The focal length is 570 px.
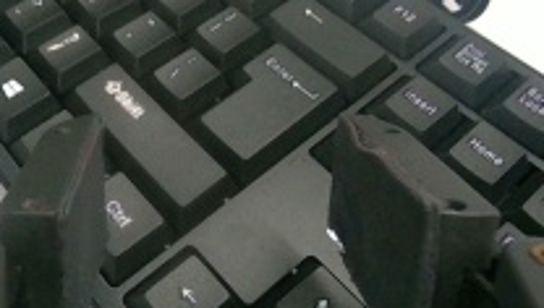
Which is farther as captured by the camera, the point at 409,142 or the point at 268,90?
the point at 268,90

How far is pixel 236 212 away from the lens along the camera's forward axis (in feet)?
0.437

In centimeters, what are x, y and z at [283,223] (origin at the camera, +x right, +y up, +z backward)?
(0.2, -1.6, -13.4)

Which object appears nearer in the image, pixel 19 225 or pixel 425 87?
pixel 19 225

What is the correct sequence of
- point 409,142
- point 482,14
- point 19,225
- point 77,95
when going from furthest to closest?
point 482,14 → point 77,95 → point 409,142 → point 19,225

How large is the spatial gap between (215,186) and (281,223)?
17 mm

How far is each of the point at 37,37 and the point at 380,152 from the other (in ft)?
0.364

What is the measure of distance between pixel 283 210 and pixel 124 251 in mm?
38

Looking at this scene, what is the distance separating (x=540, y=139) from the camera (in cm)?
15.1

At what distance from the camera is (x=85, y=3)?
159mm

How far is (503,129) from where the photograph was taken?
15.5 cm

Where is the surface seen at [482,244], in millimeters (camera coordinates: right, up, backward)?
(25, -11, -75)

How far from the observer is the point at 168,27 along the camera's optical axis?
15.7 cm

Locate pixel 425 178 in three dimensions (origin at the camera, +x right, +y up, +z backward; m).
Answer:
(0.020, -0.003, -0.080)

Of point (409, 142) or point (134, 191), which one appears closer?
point (409, 142)

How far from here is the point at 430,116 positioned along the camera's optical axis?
0.149 metres

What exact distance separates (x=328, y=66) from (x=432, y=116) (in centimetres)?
2.9

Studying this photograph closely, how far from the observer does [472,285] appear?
0.075 m

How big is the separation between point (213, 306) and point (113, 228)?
0.092 feet

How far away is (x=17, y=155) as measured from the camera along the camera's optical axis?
133 mm

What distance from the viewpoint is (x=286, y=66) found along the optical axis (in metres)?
0.154

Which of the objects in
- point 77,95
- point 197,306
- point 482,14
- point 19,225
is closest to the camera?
point 19,225

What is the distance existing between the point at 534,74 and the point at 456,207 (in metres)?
0.103
